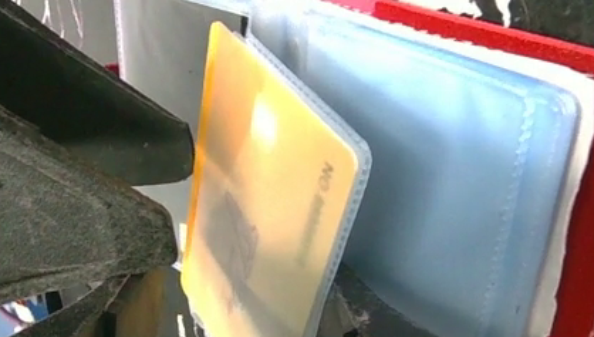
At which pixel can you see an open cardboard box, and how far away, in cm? not in frame
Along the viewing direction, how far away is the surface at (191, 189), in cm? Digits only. 17.0
